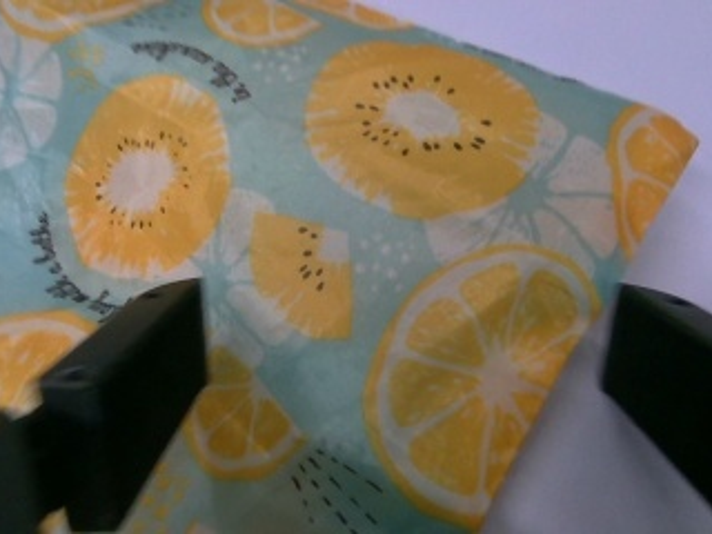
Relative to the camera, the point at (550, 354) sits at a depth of 8.4 centimetres.
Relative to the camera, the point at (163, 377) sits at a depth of 7.2 centimetres.
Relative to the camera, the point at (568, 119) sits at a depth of 9.3 centimetres.
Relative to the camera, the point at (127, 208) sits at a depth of 11.3 centimetres.
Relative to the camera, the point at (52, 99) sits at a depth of 12.6 centimetres.
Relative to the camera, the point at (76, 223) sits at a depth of 11.6 centimetres.
